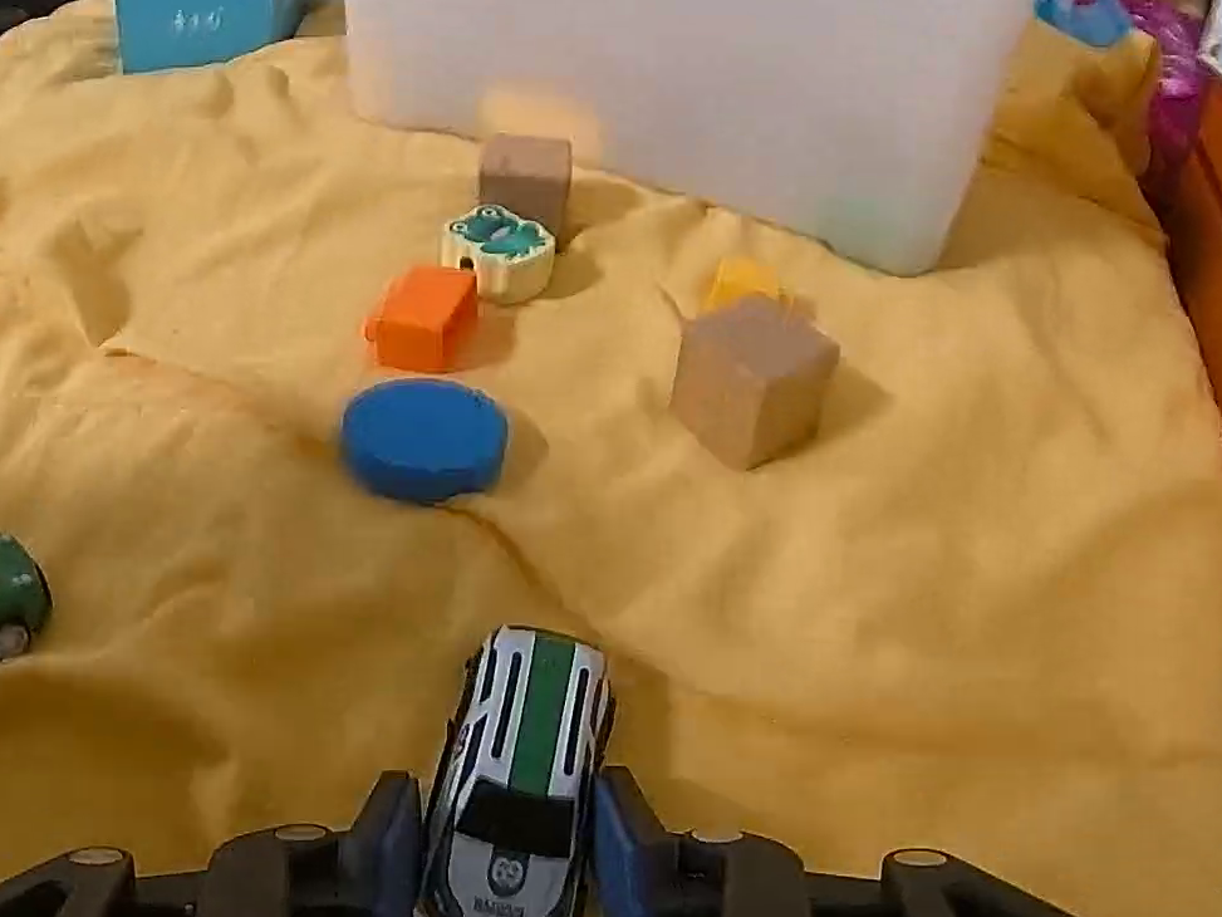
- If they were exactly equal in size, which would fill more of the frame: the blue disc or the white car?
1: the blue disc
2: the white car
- 2
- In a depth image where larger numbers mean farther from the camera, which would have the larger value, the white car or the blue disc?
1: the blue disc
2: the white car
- 1
